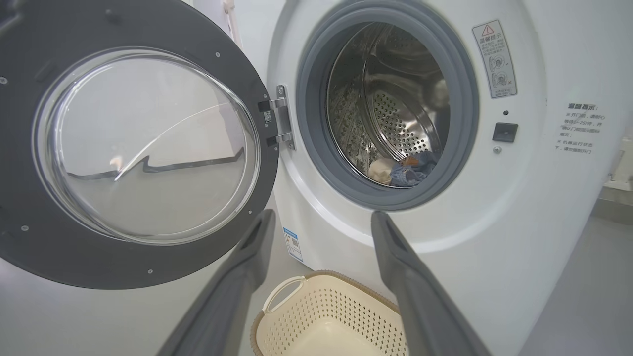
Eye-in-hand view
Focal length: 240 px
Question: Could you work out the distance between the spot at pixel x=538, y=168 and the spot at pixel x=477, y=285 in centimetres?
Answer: The direct distance between the spot at pixel x=538, y=168 and the spot at pixel x=477, y=285 works out to 19.5 cm.

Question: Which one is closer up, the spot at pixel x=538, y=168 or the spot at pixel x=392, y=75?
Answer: Checking the spot at pixel x=538, y=168 against the spot at pixel x=392, y=75, the one with less depth is the spot at pixel x=538, y=168.

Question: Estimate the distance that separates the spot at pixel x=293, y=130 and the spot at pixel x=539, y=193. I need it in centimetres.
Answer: The distance of the spot at pixel x=293, y=130 from the spot at pixel x=539, y=193 is about 43.6 cm.

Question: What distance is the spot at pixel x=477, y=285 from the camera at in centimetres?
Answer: The spot at pixel x=477, y=285 appears at a camera distance of 35.7 cm.

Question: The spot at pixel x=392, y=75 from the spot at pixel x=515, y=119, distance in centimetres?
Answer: The spot at pixel x=392, y=75 and the spot at pixel x=515, y=119 are 50.5 cm apart.

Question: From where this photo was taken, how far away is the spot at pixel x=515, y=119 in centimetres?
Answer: The distance from the camera to the spot at pixel x=515, y=119 is 26.2 cm.

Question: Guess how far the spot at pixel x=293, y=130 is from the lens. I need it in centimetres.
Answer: The spot at pixel x=293, y=130 has a depth from the camera of 54.2 cm.

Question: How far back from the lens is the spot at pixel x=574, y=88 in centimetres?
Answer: Relative to the camera, the spot at pixel x=574, y=88 sits at a depth of 20.6 cm.

